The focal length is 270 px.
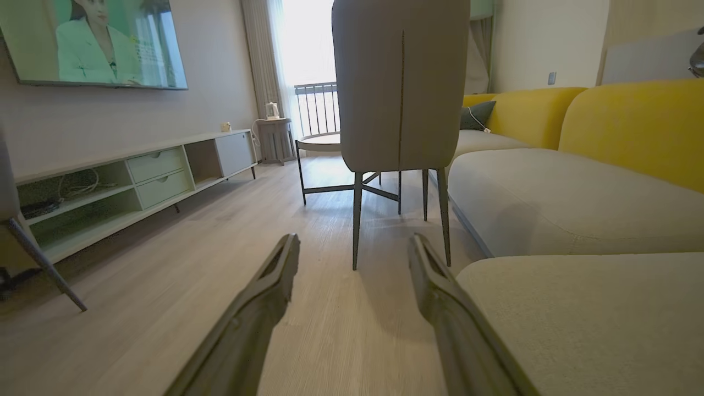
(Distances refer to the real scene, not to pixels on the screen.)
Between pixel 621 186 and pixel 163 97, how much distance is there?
2870mm

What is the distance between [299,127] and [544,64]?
3.008m

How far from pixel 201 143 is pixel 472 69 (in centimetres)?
321.7

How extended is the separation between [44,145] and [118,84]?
624mm

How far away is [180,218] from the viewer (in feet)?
6.394

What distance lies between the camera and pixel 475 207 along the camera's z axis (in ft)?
3.796

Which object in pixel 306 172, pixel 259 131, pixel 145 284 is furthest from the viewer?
pixel 259 131

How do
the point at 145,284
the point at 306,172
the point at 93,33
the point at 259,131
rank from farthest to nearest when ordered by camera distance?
1. the point at 259,131
2. the point at 306,172
3. the point at 93,33
4. the point at 145,284

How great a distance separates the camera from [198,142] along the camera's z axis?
2.179 metres

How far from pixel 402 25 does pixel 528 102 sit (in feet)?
5.194

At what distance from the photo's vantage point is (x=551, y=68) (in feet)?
7.202

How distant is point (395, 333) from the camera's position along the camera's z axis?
0.798 metres

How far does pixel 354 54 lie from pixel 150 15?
7.388 ft

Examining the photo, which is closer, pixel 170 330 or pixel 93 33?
pixel 170 330

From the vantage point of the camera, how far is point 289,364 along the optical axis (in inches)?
28.58

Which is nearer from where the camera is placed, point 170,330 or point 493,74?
point 170,330

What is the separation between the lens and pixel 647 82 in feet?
3.651

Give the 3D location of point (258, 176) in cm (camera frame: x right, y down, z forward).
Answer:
(-102.6, -23.1, 302.7)

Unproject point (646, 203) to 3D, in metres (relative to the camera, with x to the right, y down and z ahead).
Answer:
(0.742, 0.017, 0.652)

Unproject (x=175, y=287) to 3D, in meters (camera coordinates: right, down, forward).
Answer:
(-0.731, 0.380, 1.122)

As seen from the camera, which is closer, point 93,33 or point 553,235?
point 553,235

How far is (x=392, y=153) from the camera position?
0.959 m

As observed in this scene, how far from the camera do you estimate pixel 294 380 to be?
0.680 meters
